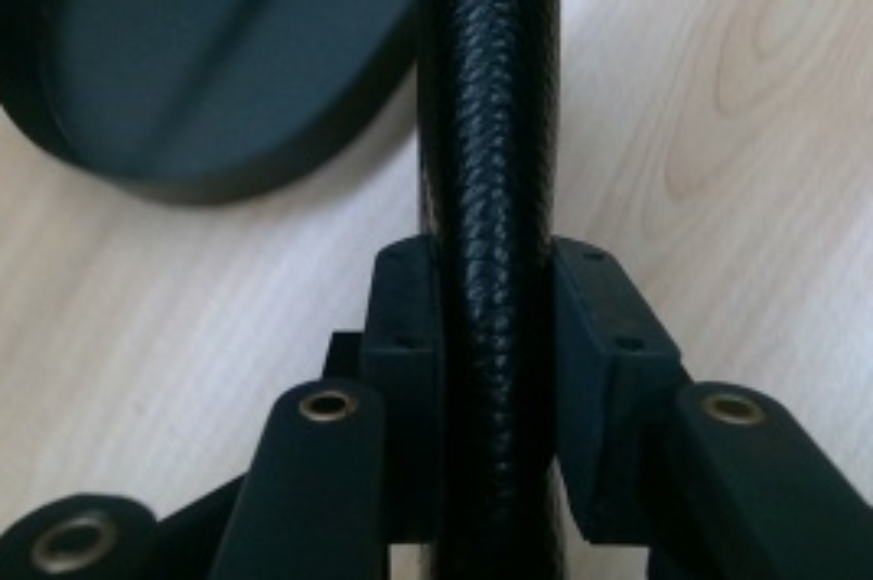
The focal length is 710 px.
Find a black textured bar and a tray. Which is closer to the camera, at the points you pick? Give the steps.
Black textured bar: at (486, 109), depth ≈ 9.7 cm
Tray: at (200, 24), depth ≈ 25.7 cm
Depths: 9.7 < 25.7
Closer: black textured bar
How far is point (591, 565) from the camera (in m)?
0.194
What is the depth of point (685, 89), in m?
0.216
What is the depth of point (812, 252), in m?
0.200
